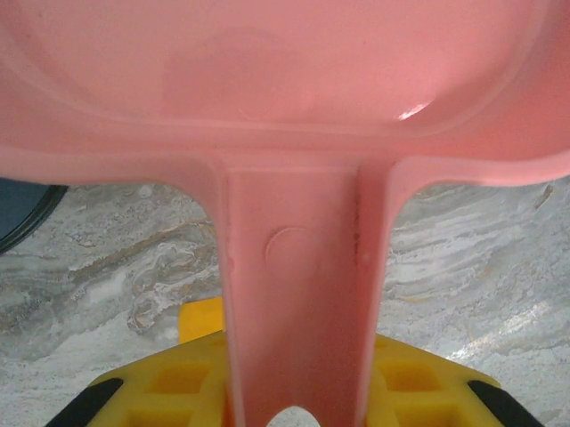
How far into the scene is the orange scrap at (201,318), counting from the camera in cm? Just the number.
27.2

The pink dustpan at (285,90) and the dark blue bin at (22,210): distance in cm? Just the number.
26.8

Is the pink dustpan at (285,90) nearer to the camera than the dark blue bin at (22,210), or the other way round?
pink dustpan

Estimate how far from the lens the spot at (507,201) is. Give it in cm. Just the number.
28.2

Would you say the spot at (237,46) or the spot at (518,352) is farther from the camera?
spot at (518,352)

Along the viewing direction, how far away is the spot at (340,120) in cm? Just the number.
8.3

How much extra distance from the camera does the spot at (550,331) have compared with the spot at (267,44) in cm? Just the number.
19.0

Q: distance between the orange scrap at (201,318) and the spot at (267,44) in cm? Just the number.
23.5

